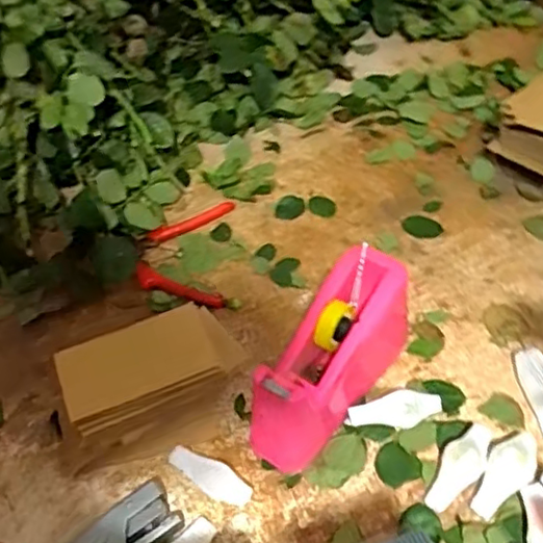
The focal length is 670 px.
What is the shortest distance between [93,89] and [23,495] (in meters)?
0.437

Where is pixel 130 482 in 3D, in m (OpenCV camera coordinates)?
(-0.129, 0.193, 0.604)

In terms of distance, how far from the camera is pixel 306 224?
803 mm

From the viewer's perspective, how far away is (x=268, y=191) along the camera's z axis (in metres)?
0.837

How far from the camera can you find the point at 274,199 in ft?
2.723

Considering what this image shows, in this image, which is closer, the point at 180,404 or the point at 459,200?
the point at 180,404

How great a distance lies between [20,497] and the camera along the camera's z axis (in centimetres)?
61.1

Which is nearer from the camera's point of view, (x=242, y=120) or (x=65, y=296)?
(x=65, y=296)

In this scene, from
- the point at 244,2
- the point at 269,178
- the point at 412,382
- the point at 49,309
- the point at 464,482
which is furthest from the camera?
the point at 244,2

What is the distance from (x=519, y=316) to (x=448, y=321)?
0.236ft

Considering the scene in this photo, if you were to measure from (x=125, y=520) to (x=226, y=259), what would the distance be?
0.317m

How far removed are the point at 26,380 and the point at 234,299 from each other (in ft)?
0.751

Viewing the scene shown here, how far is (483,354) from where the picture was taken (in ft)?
2.222

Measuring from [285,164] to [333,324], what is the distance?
1.073ft

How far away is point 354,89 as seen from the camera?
972 millimetres

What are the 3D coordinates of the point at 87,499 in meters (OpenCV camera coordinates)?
(-0.169, 0.210, 0.606)

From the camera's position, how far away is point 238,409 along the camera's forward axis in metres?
0.650

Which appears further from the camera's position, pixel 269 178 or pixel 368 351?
pixel 269 178

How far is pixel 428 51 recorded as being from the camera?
3.393 ft

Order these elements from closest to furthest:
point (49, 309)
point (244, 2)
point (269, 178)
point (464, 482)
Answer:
point (464, 482)
point (49, 309)
point (269, 178)
point (244, 2)

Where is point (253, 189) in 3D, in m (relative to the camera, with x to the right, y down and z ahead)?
(-0.023, -0.103, 0.845)

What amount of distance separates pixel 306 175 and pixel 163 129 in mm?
188

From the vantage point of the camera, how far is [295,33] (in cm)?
95.0
